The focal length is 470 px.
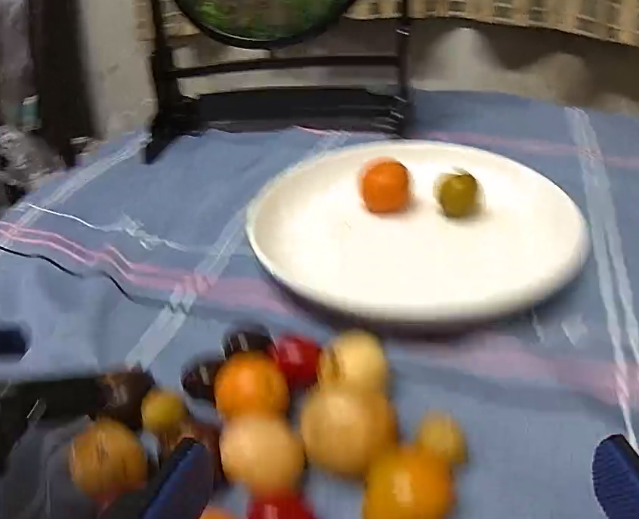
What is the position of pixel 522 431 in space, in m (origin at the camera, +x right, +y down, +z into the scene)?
(0.100, 0.086, 0.204)

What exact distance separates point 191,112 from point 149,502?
638mm

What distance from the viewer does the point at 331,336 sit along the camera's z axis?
0.934 ft

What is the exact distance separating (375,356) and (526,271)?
143mm

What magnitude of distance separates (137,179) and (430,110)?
39.9 centimetres

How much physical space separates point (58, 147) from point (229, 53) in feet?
2.376

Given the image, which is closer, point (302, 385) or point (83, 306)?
point (302, 385)

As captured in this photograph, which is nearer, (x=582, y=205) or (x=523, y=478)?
(x=523, y=478)

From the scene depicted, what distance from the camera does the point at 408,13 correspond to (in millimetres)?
474

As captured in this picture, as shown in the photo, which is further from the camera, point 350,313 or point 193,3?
point 193,3

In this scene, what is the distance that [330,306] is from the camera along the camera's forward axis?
0.872 ft

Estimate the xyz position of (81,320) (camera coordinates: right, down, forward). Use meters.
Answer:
(-0.180, 0.040, 0.313)

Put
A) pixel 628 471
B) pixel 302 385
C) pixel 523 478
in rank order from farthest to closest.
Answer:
pixel 302 385 > pixel 523 478 > pixel 628 471

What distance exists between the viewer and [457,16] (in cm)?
97.6

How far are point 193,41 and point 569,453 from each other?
4.810 feet

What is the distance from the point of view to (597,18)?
0.738m

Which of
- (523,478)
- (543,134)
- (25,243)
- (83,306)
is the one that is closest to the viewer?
(523,478)

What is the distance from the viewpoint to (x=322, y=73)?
4.010 ft

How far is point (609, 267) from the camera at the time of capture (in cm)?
29.6

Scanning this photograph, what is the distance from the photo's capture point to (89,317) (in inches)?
12.45

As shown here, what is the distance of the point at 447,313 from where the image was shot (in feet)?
0.797

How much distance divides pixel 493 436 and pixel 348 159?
30.2 centimetres

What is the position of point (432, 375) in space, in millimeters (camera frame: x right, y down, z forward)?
(62, 64, 246)
